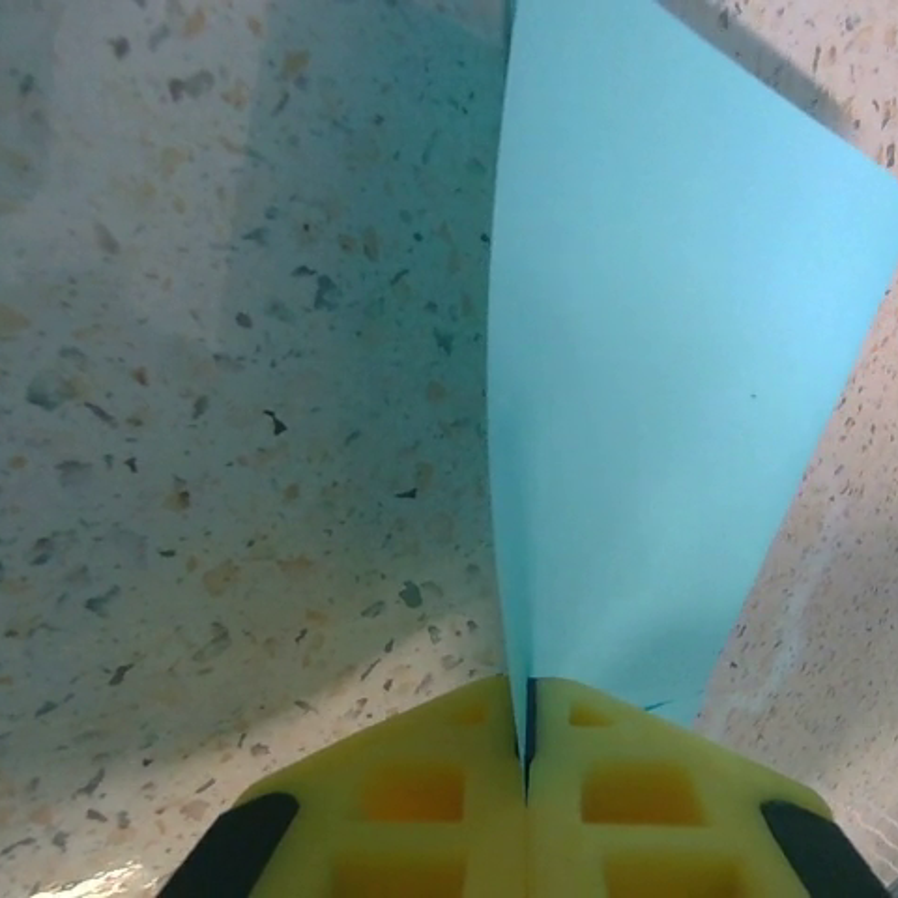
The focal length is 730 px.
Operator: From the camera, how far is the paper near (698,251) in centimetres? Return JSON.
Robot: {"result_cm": 11.3}
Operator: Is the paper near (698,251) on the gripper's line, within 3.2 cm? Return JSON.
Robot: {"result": false}
